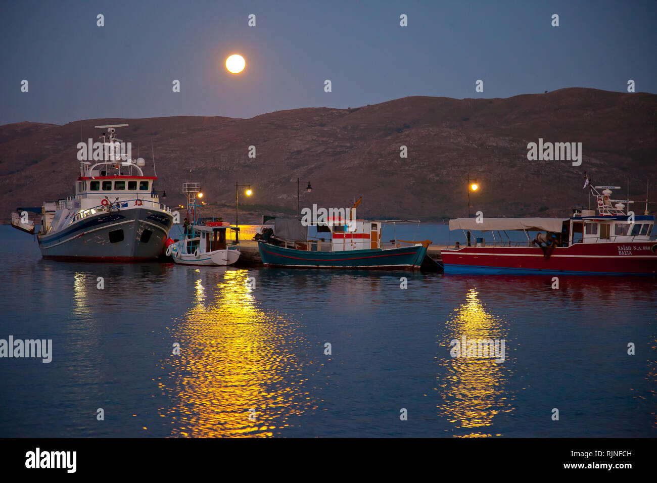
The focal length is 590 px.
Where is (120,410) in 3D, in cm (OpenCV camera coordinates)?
(-543, 442, 1552)

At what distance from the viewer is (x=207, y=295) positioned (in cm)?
3981

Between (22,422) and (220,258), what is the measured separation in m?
46.6

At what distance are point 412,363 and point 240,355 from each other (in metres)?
6.18

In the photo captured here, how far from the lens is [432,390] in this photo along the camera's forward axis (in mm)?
17453

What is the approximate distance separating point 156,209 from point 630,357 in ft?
162

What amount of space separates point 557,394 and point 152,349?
14.5 m

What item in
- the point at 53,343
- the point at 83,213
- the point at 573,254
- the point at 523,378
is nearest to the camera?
the point at 523,378

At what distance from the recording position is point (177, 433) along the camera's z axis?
45.1 feet

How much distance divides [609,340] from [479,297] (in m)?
14.0

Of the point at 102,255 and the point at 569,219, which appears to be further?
the point at 102,255

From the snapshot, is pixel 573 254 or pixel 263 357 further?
pixel 573 254

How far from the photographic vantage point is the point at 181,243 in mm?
63125

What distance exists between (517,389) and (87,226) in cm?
5251

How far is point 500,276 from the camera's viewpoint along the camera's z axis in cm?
5053

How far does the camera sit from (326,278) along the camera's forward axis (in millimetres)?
50000

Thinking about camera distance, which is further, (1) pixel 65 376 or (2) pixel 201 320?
(2) pixel 201 320

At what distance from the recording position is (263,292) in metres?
41.9

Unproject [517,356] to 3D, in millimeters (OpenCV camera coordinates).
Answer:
(6887, 4184, 21625)

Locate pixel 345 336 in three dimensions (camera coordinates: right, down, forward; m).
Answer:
(0.74, 4.14, 25.97)

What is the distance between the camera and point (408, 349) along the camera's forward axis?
75.9ft

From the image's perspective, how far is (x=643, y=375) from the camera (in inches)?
746

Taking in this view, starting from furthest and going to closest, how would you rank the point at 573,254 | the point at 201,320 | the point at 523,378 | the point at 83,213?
the point at 83,213
the point at 573,254
the point at 201,320
the point at 523,378
